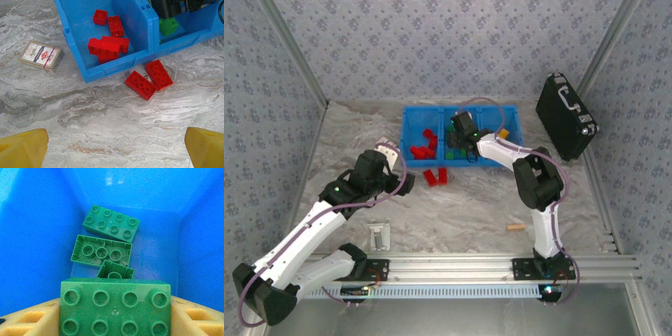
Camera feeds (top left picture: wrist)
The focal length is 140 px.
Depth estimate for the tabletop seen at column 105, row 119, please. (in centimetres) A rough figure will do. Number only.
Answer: 29
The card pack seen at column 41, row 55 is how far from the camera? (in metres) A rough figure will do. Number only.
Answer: 0.32
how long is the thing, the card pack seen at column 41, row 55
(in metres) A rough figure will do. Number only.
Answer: 0.09
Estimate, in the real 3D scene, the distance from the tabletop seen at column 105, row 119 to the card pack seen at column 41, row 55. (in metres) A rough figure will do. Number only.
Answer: 0.21
